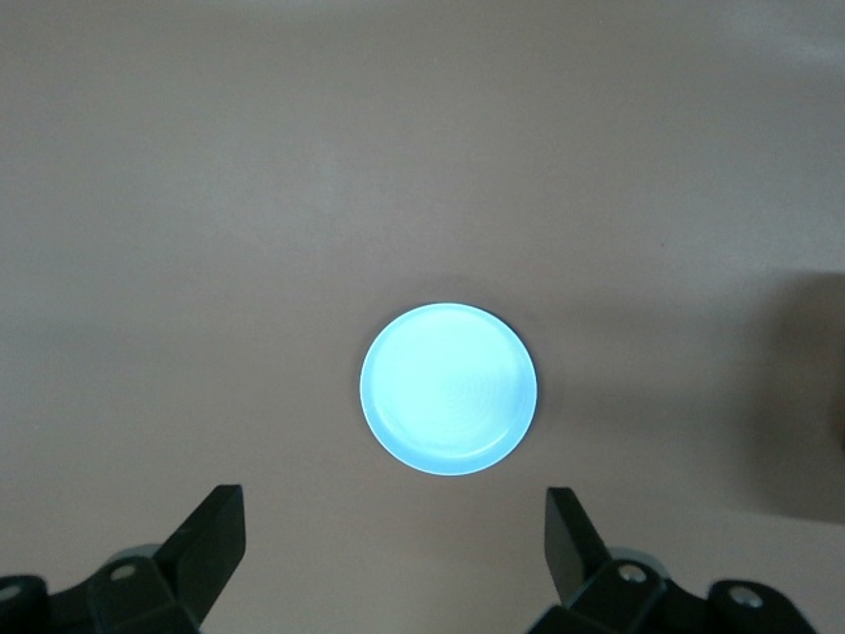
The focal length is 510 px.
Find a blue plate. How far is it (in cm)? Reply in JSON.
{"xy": [446, 373], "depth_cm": 54.9}
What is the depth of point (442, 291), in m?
0.543
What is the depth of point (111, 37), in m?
0.549
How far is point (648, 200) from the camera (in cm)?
51.0
